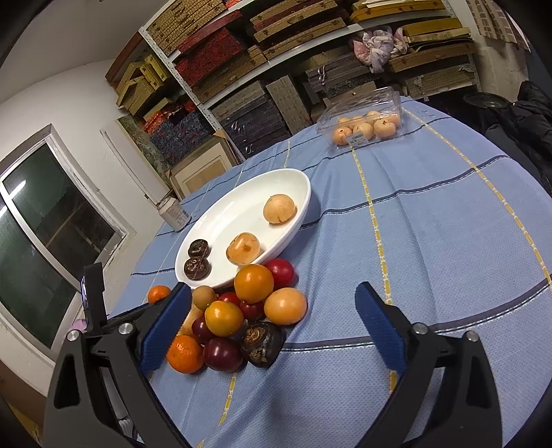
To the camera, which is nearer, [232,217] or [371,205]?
[371,205]

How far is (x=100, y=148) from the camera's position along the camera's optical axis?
112.8cm

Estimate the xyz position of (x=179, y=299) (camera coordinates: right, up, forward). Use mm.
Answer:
(-46, -37, 94)

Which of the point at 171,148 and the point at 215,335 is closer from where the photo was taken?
the point at 215,335

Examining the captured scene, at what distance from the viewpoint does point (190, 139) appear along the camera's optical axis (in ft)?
4.847

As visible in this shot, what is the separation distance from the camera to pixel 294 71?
106.8 cm

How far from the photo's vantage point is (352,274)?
0.192 m

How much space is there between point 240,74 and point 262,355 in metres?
1.384

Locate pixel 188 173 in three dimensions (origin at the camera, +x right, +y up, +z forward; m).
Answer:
(-0.644, 0.408, 1.508)

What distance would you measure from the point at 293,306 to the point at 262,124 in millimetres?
1354

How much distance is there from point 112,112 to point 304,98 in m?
1.576

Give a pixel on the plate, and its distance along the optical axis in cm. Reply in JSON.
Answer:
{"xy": [293, 179], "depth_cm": 34.3}

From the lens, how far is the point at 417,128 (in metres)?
0.288

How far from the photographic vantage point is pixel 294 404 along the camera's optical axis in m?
0.125

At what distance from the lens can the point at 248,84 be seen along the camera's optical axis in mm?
1162

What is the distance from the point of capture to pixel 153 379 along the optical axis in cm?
21.0

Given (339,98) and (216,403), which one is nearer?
(216,403)

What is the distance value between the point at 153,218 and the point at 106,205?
40.5cm
